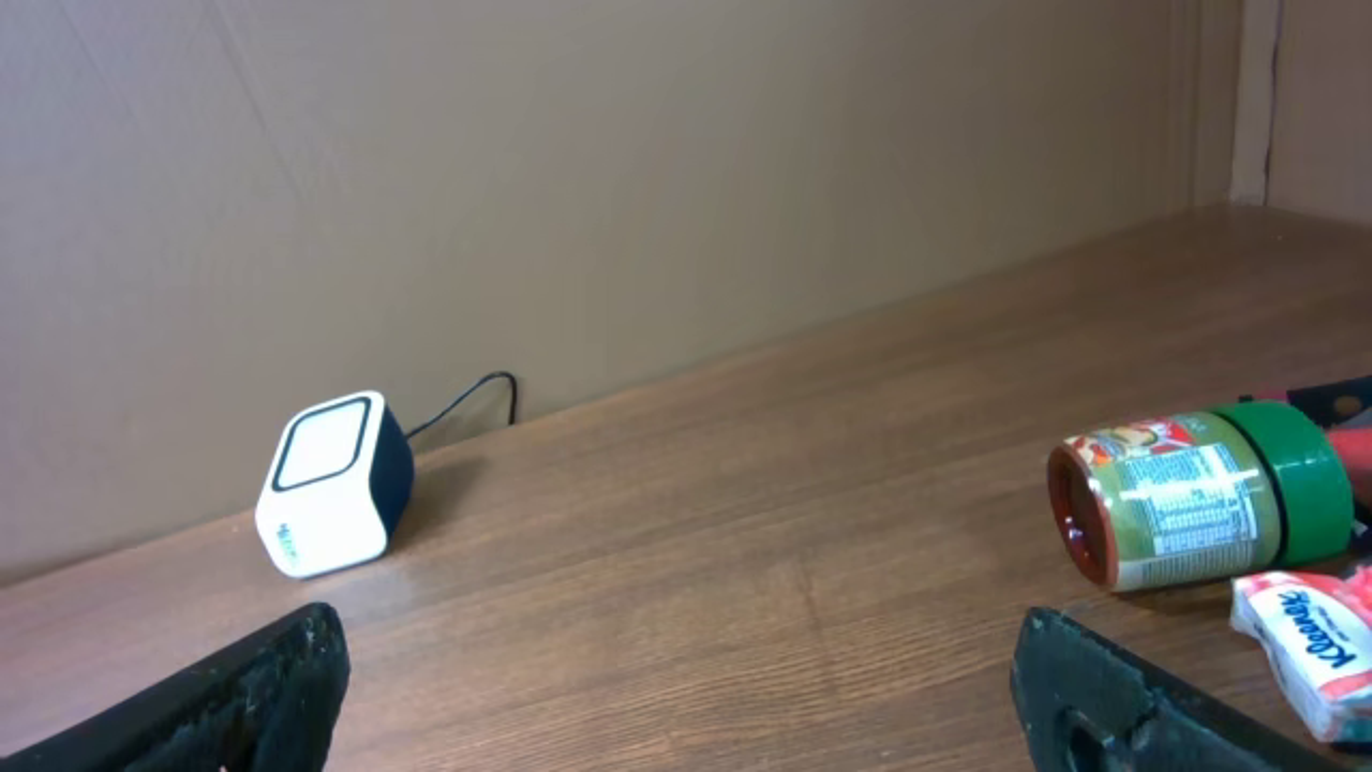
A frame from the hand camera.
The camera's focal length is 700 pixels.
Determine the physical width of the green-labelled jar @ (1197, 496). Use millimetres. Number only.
65

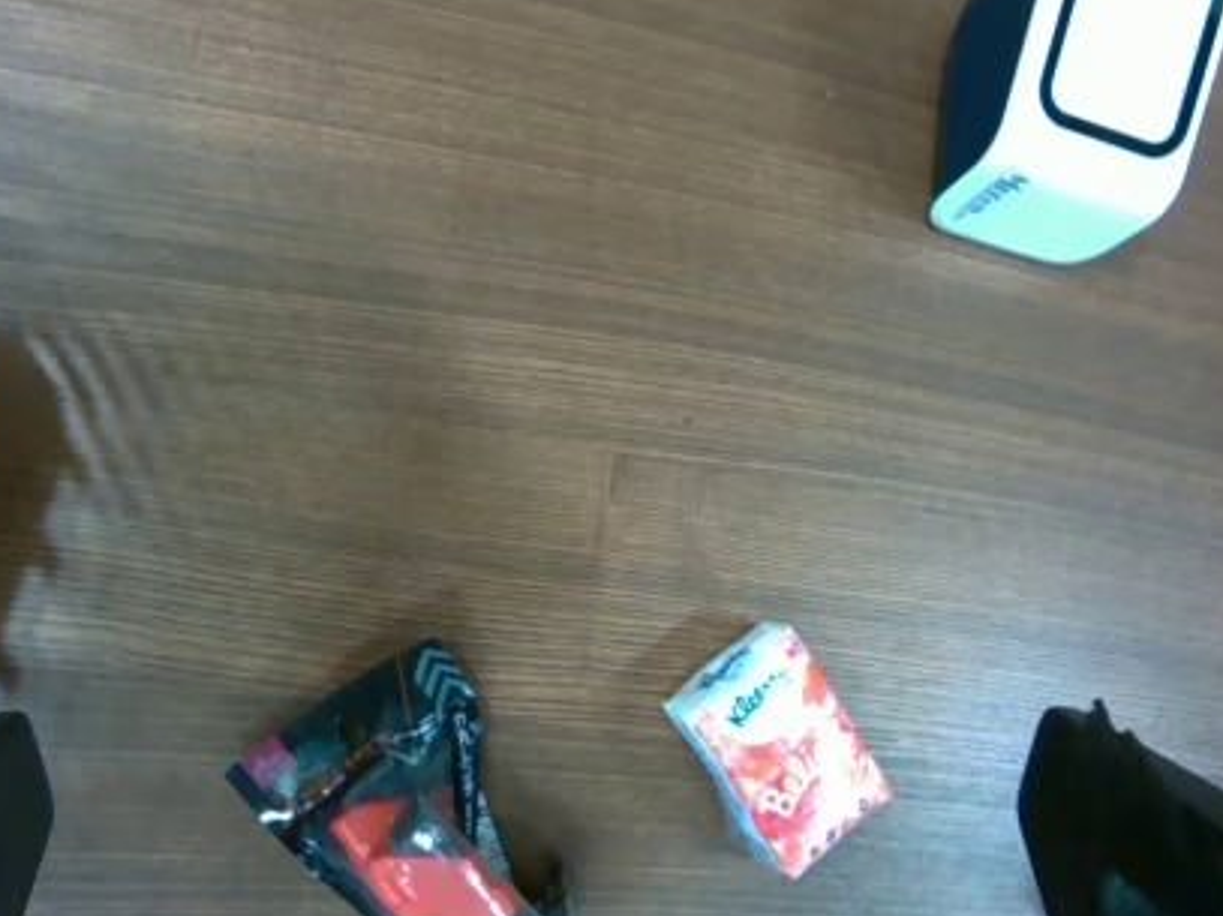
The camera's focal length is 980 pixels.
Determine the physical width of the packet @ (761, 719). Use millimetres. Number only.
53

